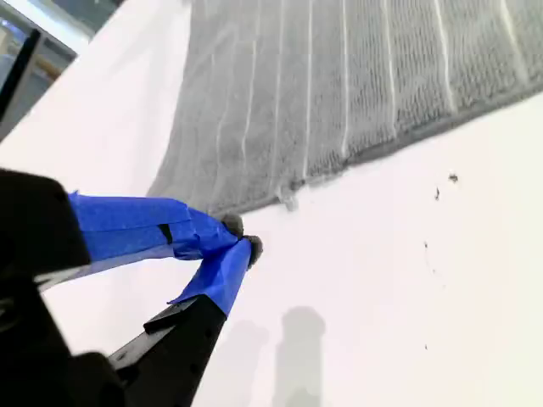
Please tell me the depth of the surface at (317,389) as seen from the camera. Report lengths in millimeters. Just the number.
151
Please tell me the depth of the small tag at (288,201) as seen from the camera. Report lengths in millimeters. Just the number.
198
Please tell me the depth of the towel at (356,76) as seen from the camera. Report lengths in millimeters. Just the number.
199
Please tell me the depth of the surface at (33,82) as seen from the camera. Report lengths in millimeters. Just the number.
1118
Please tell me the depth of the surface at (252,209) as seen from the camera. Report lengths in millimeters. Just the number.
214
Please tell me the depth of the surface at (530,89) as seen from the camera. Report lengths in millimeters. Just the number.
138
